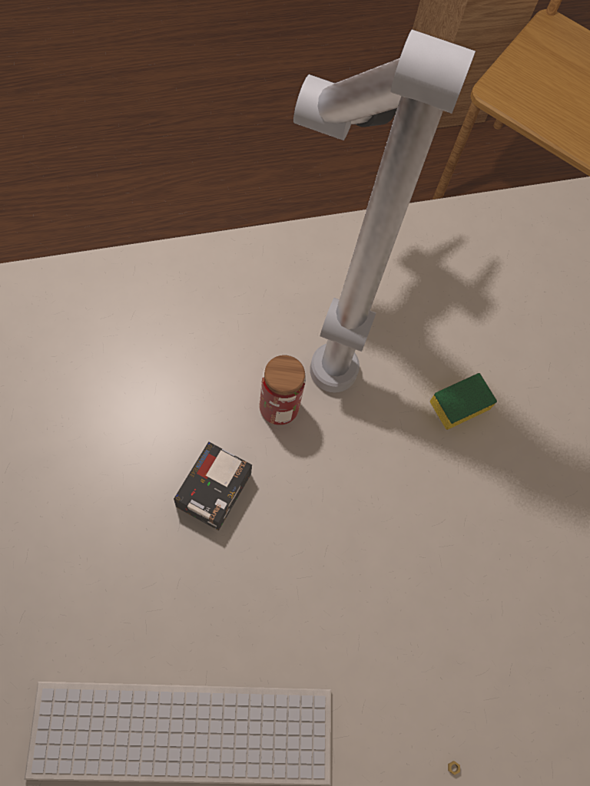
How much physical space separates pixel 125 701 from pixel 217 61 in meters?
2.128

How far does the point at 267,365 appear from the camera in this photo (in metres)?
1.209

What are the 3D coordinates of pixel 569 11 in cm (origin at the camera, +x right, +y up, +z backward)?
(99.1, 137.9, -280.9)

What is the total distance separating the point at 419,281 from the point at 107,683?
2.872 feet

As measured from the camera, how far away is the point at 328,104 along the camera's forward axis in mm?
979

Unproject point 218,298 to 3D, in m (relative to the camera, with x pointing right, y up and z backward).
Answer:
(-0.139, 0.171, -1.415)

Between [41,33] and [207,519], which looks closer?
[207,519]

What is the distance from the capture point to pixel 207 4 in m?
2.683

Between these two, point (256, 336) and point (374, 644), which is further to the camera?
point (256, 336)

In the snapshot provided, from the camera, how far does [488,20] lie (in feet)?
7.097

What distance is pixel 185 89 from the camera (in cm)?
253.8

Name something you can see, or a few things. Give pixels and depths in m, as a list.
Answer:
- jar (282,389): 1.196 m
- sponge (462,401): 1.336 m

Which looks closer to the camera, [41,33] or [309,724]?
[309,724]

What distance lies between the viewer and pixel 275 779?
111.9 centimetres

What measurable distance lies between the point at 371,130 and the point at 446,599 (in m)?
1.754

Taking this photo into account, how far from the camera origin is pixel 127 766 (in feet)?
3.643

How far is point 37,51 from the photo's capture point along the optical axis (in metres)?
2.547

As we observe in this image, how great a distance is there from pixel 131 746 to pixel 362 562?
0.439 meters
